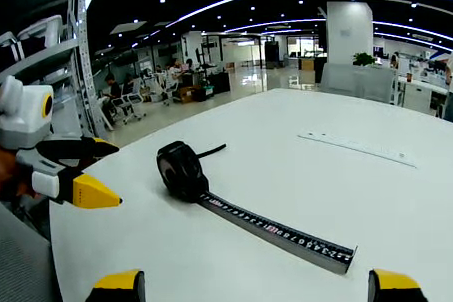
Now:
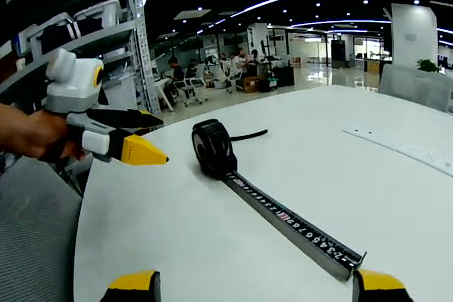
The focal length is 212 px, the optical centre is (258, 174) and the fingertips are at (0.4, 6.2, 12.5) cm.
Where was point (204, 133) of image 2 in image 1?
[173, 158]
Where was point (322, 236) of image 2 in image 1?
[313, 240]
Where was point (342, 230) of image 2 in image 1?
[326, 231]
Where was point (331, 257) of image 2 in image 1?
[327, 257]
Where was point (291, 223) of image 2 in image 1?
[281, 234]
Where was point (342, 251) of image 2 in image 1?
[335, 249]
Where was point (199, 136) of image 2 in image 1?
[167, 161]
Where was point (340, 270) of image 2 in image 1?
[338, 266]
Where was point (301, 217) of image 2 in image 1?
[289, 227]
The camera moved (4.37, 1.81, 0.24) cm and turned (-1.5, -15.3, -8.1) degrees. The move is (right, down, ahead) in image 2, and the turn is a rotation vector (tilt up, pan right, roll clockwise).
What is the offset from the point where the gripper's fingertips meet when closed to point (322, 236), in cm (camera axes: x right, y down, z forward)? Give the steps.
Same point in image 1: (313, 240)
Lens distortion: small
Without the rotation = (313, 240) rotated by (1.5, 15.3, 8.1) degrees = (367, 253)
Shift in x = 367 - 322 = 45 px
Pixels from centre = 367 - 258 = 109 px
Depth = (focal length × move right - pixels from centre × move ahead) / shift = (212 × 4.37 - 109 × 0.24) / 45 = (926.44 - 26.16) / 45 = 900.28 / 45 = 20.0 cm
Right of the camera ≈ 6.4 cm
Down from the camera ≈ 6.3 cm
Offset = (right, down, depth) - fingertips = (6.4, 6.3, 20.0) - (0.4, 6.2, 12.5) = (6.0, 0.1, 7.5) cm
If I closed now, would that point be between the fingertips? no
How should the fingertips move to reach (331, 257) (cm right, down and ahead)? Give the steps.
Same point in image 1: (327, 257)
Lens distortion: significant, but it mostly cancels in the depth
Without the rotation = (327, 257) rotated by (1.5, 15.3, 8.1) degrees = (381, 275)
Shift in x = 381 - 331 = 50 px
Pixels from centre = 381 - 258 = 123 px
Depth = (focal length × move right - pixels from centre × move ahead) / shift = (212 × 4.37 - 123 × 0.24) / 50 = (926.44 - 29.52) / 50 = 896.92 / 50 = 17.9 cm
Right of the camera ≈ 6.8 cm
Down from the camera ≈ 7.8 cm
Offset = (right, down, depth) - fingertips = (6.8, 7.8, 17.9) - (0.4, 6.2, 12.5) = (6.4, 1.6, 5.4) cm
If I closed now, would that point be between the fingertips? no
